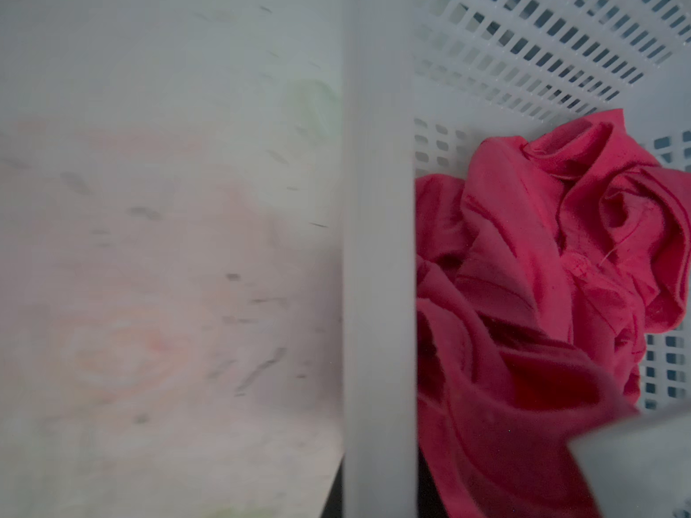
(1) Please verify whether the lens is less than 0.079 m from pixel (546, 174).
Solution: No
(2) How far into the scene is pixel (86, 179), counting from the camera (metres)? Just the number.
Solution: 0.142
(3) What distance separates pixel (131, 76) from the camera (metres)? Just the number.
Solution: 0.154
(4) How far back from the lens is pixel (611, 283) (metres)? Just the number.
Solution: 0.156
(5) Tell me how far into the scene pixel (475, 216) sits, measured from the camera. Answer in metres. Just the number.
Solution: 0.152
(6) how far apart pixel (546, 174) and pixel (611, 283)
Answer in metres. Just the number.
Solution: 0.072
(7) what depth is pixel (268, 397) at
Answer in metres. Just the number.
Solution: 0.151
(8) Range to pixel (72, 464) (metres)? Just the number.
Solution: 0.125
